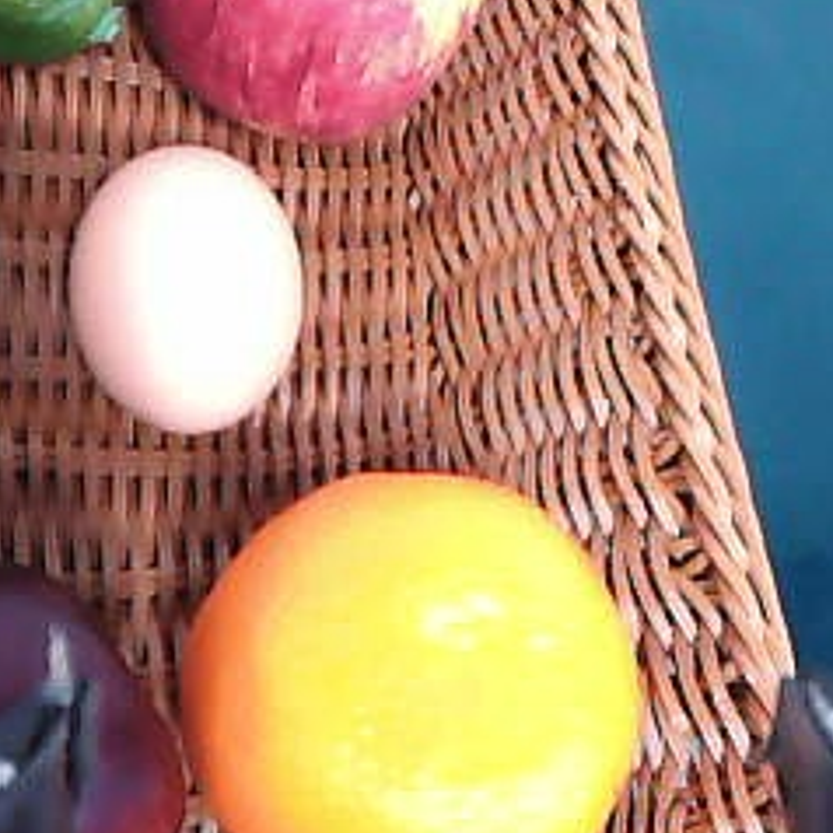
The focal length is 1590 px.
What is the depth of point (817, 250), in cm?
40.7
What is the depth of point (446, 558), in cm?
26.2
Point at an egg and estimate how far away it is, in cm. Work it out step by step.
Pixel: (183, 292)
Edges: (185, 145), (185, 435)
Apparent size = 435 - 145 = 290 px
Real size ≈ 5.6 cm
Depth = focal length × real size / apparent size = 1590 × 5.6 / 290 = 30.7 cm
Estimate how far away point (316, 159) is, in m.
0.355
